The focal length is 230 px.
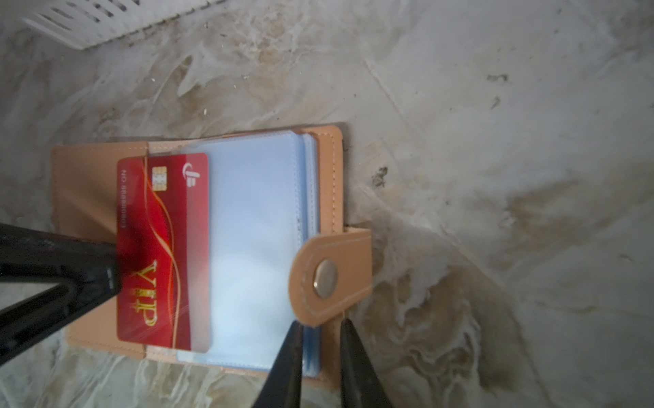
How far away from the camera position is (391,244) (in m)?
0.096

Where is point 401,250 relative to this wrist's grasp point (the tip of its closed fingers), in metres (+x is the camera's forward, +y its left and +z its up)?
(0.000, -0.032, 0.032)

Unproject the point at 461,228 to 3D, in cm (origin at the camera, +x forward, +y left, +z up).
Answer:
(9.1, -5.5, -0.9)

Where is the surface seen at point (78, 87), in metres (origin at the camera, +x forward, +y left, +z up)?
(0.142, 0.151, 0.067)

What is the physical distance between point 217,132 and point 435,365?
0.139m

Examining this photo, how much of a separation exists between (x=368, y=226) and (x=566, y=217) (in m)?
0.071

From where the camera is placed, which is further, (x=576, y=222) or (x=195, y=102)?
(x=195, y=102)

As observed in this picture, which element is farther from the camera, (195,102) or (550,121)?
(195,102)

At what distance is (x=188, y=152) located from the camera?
0.350 feet

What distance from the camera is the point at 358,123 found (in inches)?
4.02

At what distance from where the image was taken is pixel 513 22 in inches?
3.57

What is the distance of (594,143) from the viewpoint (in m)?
0.083

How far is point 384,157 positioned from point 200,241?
89 mm

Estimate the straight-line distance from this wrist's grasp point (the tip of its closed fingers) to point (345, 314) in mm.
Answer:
12

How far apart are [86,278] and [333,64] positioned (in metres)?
0.135

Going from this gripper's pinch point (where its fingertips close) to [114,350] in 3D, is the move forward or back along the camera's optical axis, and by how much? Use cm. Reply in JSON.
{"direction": "forward", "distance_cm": 2.4}

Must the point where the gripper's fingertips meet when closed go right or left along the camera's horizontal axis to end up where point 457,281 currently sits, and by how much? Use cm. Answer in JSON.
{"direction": "right", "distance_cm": 5.2}

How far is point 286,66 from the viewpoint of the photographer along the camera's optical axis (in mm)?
111

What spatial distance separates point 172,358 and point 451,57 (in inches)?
7.01

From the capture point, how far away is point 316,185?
0.318ft

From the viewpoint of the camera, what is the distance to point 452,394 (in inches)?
3.47

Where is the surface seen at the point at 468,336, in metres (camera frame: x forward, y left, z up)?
(0.088, -0.056, -0.048)

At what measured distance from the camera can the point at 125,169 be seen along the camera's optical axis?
115 mm

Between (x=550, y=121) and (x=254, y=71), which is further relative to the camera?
(x=254, y=71)

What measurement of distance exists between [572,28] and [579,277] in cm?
8.6
